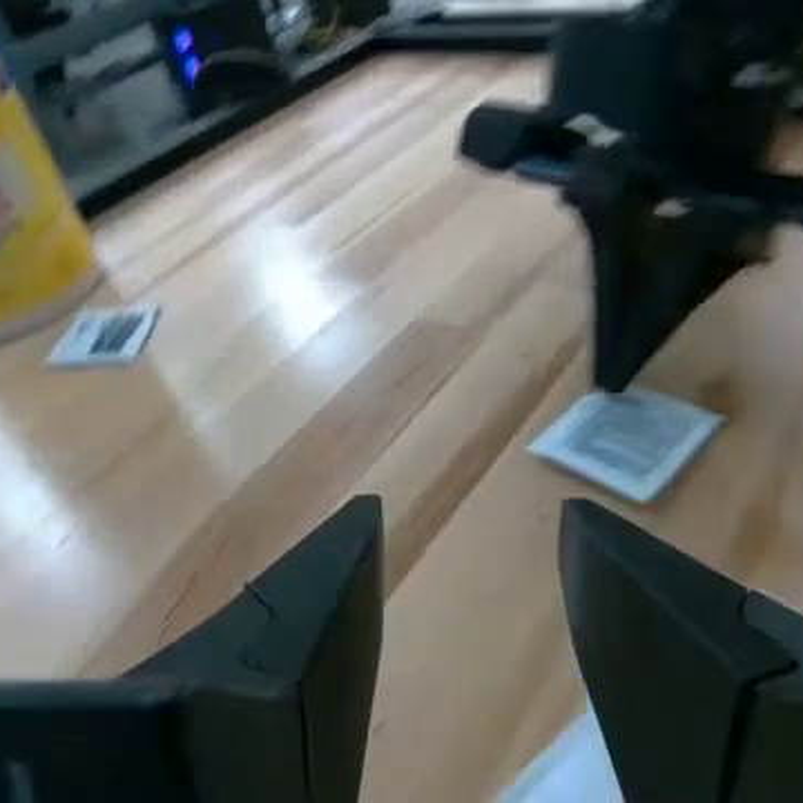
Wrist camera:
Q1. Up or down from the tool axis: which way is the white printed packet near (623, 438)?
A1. down

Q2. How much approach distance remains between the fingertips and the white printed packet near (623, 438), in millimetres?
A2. 164

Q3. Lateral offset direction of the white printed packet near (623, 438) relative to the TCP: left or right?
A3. right

